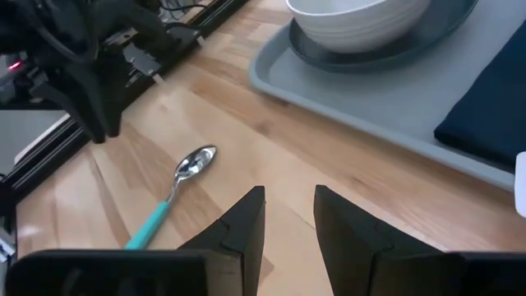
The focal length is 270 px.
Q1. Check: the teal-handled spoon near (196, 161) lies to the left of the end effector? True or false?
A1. True

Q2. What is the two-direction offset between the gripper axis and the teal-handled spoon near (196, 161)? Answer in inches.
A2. The gripper should go 3.5 in to the left and 2.6 in down.

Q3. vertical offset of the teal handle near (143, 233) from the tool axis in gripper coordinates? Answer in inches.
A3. The up/down offset of the teal handle near (143, 233) from the tool axis, in the gripper's own frame, is 4.7 in down.

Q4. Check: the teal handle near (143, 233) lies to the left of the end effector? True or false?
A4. True

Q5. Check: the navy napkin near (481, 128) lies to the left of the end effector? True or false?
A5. False

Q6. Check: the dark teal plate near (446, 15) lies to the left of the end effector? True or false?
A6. False

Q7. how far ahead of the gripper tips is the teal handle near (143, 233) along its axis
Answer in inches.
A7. 5.0 in along the approach axis.

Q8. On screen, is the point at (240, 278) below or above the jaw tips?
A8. In the frame, the point at (240, 278) is below the jaw tips.

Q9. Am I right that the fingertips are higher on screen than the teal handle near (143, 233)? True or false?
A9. True.

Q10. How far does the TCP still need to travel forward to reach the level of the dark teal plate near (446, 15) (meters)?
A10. Still 0.216 m.

